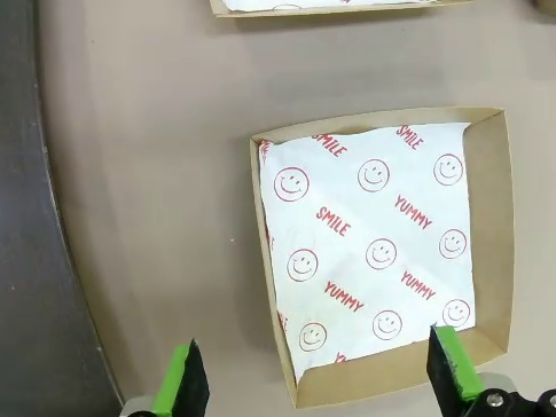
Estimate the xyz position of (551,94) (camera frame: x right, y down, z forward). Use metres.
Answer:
(0.175, -0.075, 0.220)

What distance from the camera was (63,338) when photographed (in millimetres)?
214

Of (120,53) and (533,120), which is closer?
(120,53)

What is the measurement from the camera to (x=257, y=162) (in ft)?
0.641

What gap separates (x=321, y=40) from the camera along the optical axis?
205 millimetres

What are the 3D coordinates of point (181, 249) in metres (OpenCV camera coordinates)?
(-0.051, 0.021, 0.216)

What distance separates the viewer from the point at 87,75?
0.197m

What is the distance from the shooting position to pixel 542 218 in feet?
0.761

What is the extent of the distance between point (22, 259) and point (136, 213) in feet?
0.252

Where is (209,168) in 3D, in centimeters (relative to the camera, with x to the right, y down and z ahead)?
(-3.5, -2.0, 21.1)

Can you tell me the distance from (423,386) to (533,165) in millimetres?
160

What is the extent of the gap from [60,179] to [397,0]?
0.679 feet

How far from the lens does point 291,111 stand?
0.210m

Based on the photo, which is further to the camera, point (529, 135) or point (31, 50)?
point (529, 135)

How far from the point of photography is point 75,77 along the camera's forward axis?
19.7 centimetres

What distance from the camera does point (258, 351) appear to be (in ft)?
0.750

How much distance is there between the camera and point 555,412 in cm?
7.6

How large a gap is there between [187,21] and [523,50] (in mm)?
200

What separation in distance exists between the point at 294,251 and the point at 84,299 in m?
0.122

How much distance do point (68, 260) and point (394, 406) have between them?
219 mm
